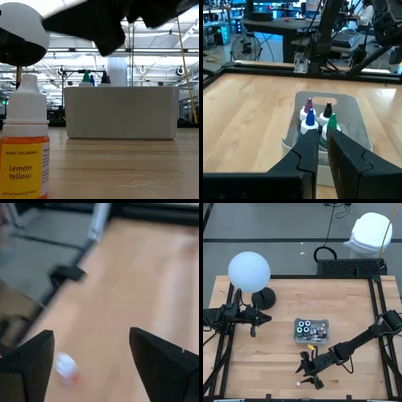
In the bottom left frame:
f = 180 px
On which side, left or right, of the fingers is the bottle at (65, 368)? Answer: left
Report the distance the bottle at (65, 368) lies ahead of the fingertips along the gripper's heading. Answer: 4 centimeters
